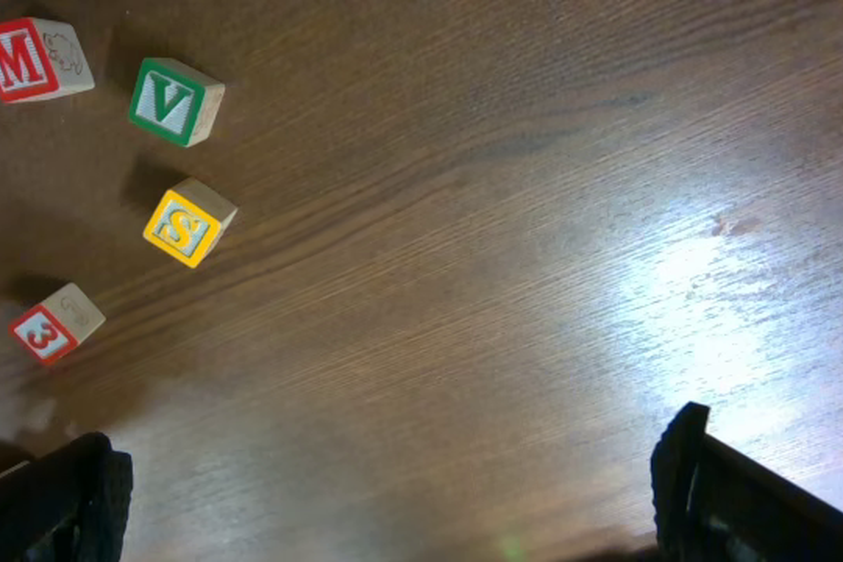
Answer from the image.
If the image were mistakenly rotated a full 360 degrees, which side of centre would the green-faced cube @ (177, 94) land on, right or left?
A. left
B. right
A
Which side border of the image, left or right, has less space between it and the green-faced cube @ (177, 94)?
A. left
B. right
A
